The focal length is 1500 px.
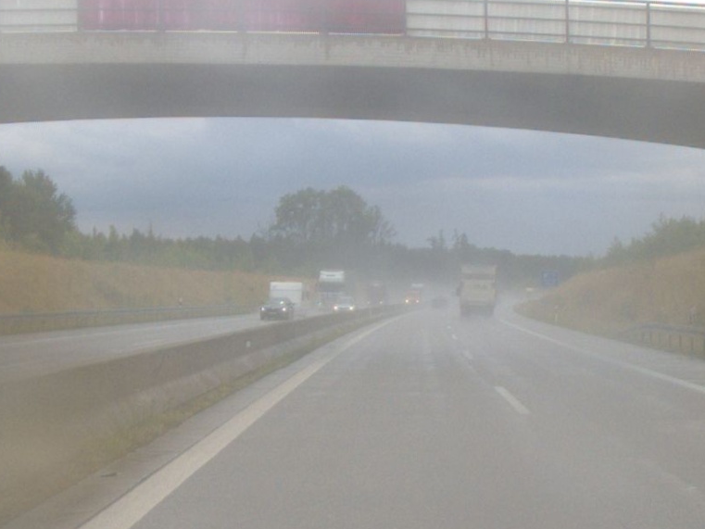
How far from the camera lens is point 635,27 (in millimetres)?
36400

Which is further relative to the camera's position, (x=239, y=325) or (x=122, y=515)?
(x=239, y=325)

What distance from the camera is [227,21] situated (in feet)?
120

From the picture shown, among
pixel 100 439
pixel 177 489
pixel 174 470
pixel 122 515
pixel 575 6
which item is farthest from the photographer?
pixel 575 6

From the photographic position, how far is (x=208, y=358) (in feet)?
98.4

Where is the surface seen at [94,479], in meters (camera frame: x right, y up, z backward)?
(-2.22, -1.76, -12.98)

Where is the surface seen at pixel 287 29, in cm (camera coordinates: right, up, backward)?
(-156, 546, -3665)

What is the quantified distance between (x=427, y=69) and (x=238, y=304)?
9086mm

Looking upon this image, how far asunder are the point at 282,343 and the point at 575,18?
38.8 ft

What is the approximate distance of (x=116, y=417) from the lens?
15790 millimetres

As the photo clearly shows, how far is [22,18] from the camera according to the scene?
3706 centimetres

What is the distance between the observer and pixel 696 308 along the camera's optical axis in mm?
44349

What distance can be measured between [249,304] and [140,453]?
1517cm

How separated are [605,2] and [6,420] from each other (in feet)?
88.4

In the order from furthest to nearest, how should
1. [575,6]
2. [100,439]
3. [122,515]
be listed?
[575,6] → [100,439] → [122,515]

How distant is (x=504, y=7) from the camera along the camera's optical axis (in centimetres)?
3661

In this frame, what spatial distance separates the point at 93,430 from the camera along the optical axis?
568 inches

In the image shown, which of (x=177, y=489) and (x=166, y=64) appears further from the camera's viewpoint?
(x=166, y=64)

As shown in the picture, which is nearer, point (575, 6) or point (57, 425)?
point (57, 425)

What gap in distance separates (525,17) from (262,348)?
37.7 ft

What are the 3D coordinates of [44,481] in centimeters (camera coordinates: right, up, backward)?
(-253, -170, -1247)

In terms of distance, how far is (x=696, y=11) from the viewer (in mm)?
36345

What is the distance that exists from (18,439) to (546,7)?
2638cm
